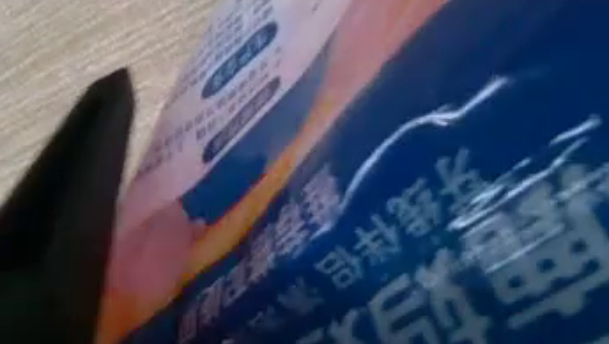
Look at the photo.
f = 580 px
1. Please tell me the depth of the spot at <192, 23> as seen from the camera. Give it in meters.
0.189
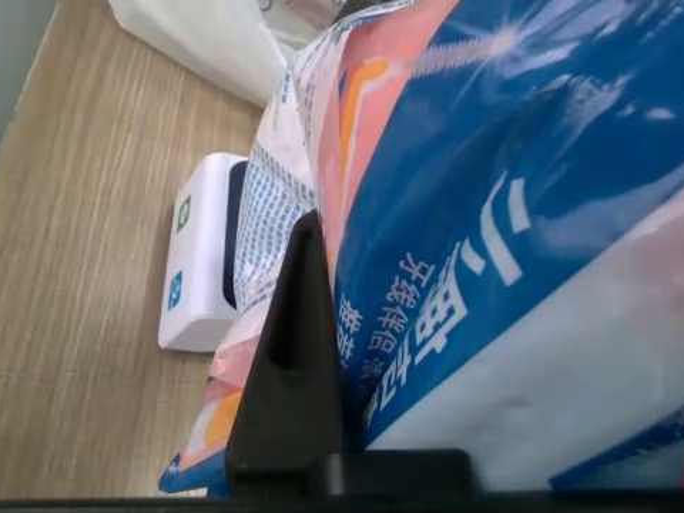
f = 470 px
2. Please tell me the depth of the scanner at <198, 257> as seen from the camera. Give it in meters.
0.208
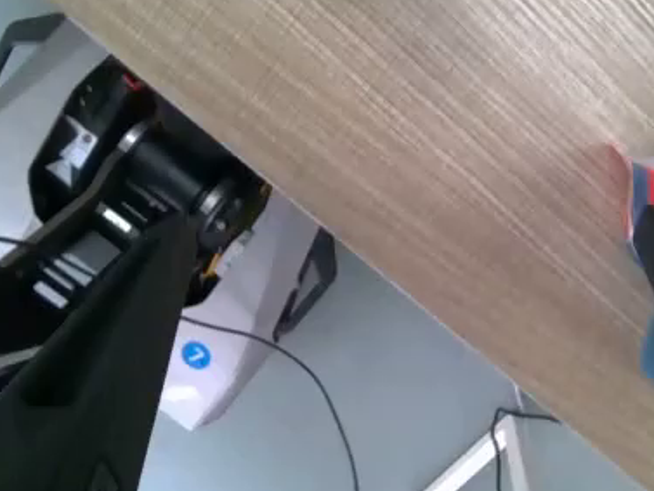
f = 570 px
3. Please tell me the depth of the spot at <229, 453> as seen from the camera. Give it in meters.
1.284
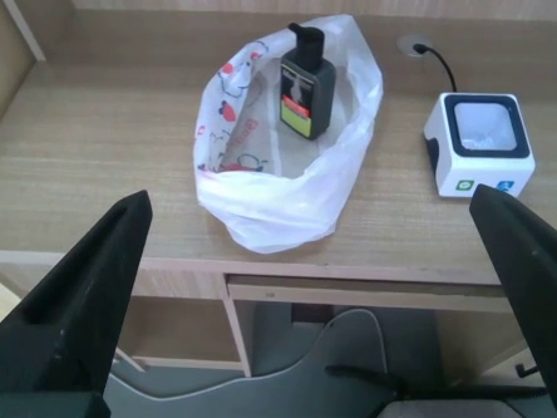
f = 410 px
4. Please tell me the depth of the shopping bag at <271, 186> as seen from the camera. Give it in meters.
0.390
